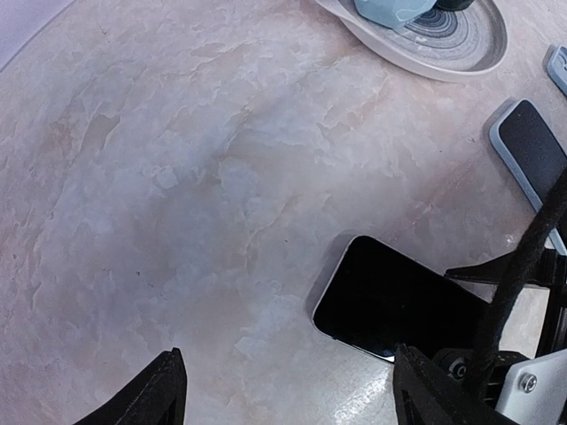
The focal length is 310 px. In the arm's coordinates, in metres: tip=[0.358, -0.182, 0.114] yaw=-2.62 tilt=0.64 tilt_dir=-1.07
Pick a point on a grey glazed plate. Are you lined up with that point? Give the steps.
Grey glazed plate: at (446, 46)
Spot straight below the gripper: (285, 319)
Error right in the image: about 0.149 m
Error up in the image: about 0.217 m
Image right, in the arm's axes = (cos(yaw), sin(yaw)) = (cos(-2.62), sin(-2.62)) = (-0.867, -0.498)
Image up, in the arm's axes = (-sin(yaw), cos(yaw)) = (0.498, -0.867)
Move = error right * image right + error up * image up = 0.149 * (-0.867, -0.498) + 0.217 * (0.498, -0.867) = (-0.021, -0.262) m
New position = tip + move = (0.358, -0.182) + (-0.021, -0.262) = (0.337, -0.444) m
Distance to move = sqrt((-0.021)^2 + (-0.262)^2) = 0.263 m
Lined up (within 0.02 m)? 0.263 >= 0.02, so no
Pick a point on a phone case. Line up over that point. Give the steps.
Phone case: at (497, 142)
Spot straight below the gripper: (285, 319)
Error right in the image: about 0.180 m
Error up in the image: about 0.126 m
Image right, in the arm's axes = (cos(yaw), sin(yaw)) = (cos(-2.62), sin(-2.62)) = (-0.867, -0.498)
Image up, in the arm's axes = (-sin(yaw), cos(yaw)) = (0.498, -0.867)
Move = error right * image right + error up * image up = 0.180 * (-0.867, -0.498) + 0.126 * (0.498, -0.867) = (-0.093, -0.199) m
New position = tip + move = (0.358, -0.182) + (-0.093, -0.199) = (0.265, -0.381) m
Distance to move = sqrt((-0.093)^2 + (-0.199)^2) = 0.220 m
Lined up already (within 0.02 m)? 0.220 >= 0.02, so no
